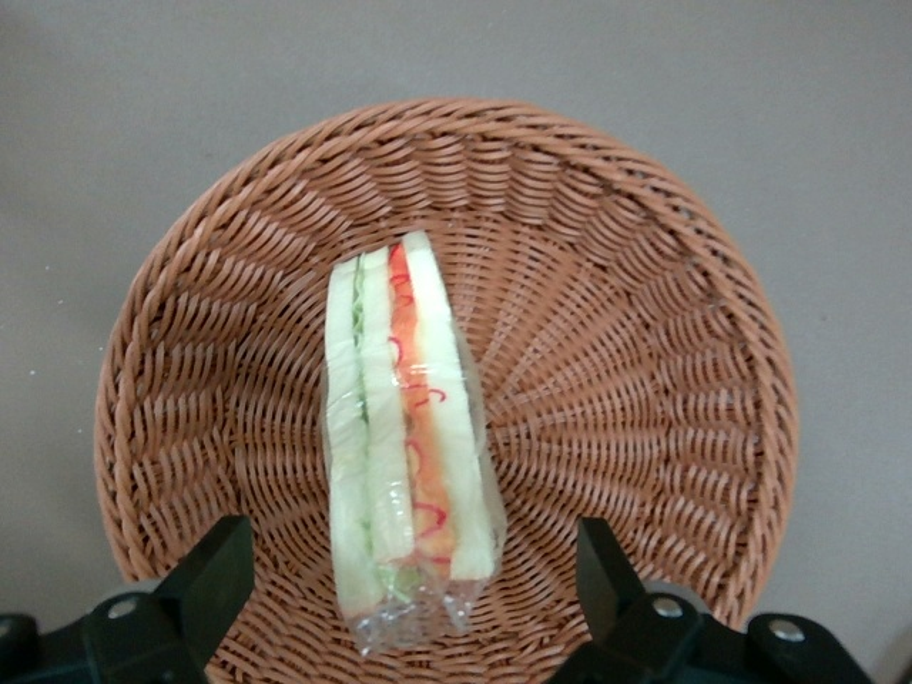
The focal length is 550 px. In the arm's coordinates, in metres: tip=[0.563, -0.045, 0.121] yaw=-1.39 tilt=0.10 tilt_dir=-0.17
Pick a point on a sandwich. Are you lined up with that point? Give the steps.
Sandwich: pixel (406, 428)
Going straight down, the gripper lands at: (418, 526)
Error right in the picture ≈ -0.005 m
Error up in the picture ≈ 0.025 m
Picture right, in the arm's axes = (cos(yaw), sin(yaw)) = (cos(-1.39), sin(-1.39)) = (0.180, -0.984)
Picture up, in the arm's axes = (-sin(yaw), cos(yaw)) = (0.984, 0.180)
Move = error right × picture right + error up × picture up = -0.005 × (0.180, -0.984) + 0.025 × (0.984, 0.180) = (0.024, 0.009) m
Goal = tip + move = (0.563, -0.045) + (0.024, 0.009) = (0.587, -0.036) m
Distance to move = √(0.024² + 0.009²) = 0.026 m
Lined up (within 0.02 m)? 0.026 ≥ 0.02, so no
